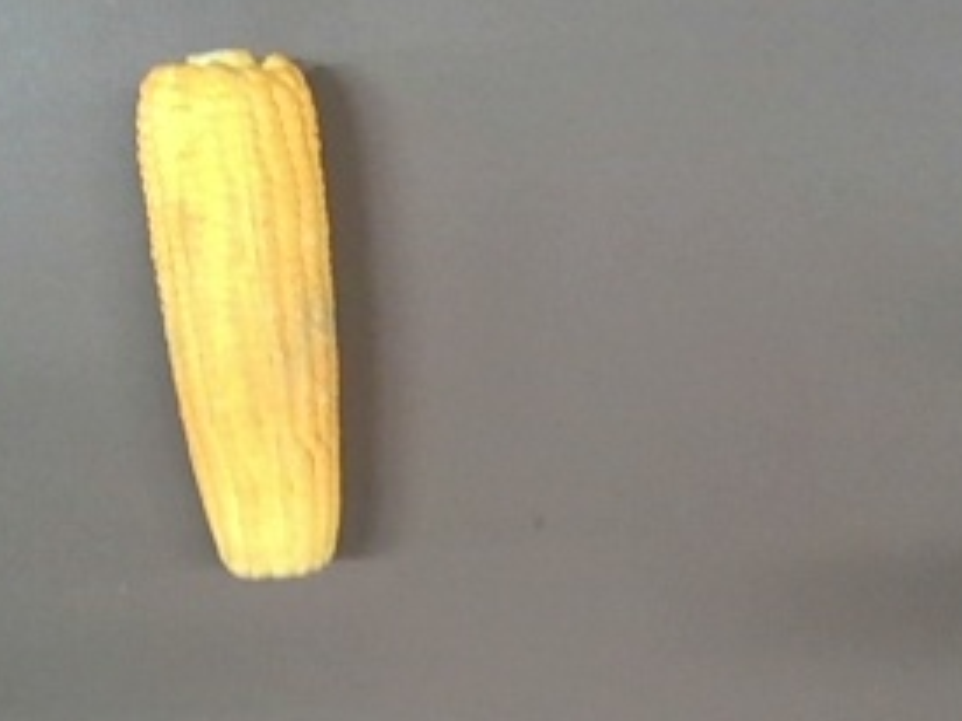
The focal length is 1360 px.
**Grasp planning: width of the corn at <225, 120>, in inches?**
1.9 inches.

